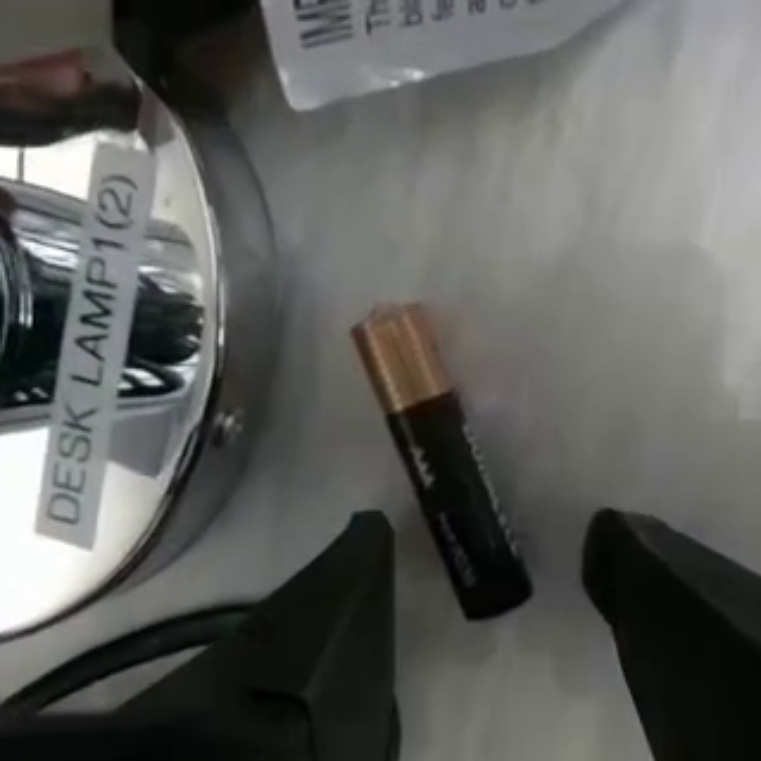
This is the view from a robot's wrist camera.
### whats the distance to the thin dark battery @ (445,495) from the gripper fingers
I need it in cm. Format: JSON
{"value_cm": 1.4}

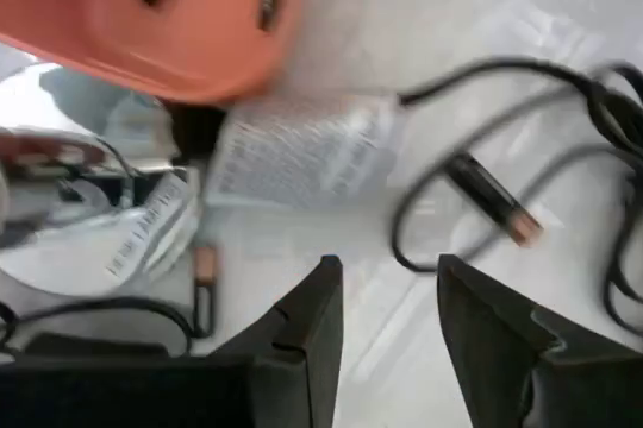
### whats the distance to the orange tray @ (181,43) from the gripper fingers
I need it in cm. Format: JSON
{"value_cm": 14.0}

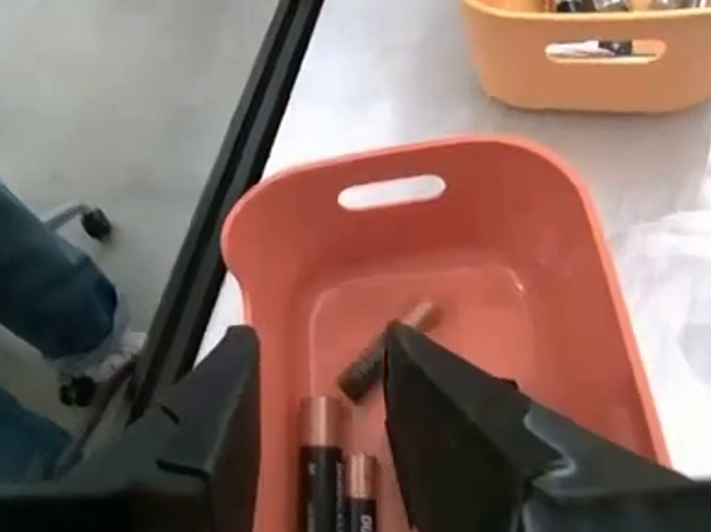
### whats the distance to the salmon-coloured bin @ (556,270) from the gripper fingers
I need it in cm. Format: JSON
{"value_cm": 10.5}

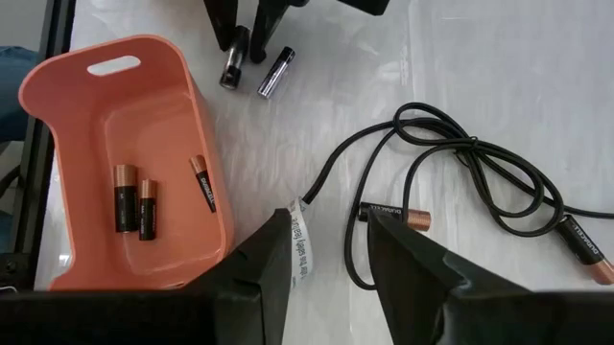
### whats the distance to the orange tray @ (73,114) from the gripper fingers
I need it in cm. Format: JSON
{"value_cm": 21.2}

